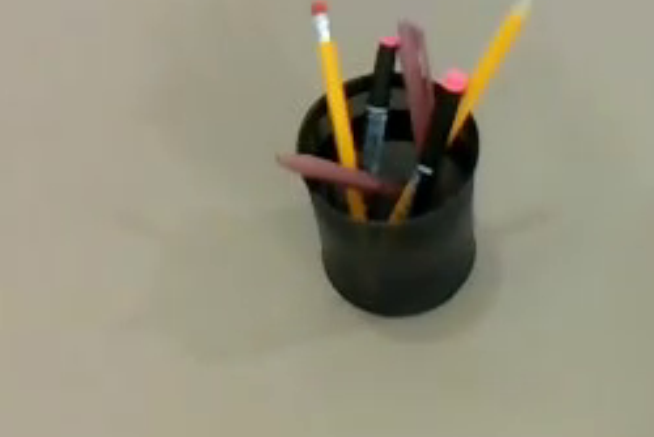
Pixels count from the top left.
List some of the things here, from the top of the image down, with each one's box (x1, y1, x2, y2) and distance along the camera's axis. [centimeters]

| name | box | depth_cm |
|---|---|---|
| yellow pencil | [311, 3, 366, 220] | 42.2 |
| dark red pen | [398, 21, 432, 152] | 41.7 |
| black marker | [364, 34, 400, 175] | 41.9 |
| black marker | [390, 71, 468, 222] | 41.4 |
| black pencil cup | [296, 76, 479, 317] | 44.8 |

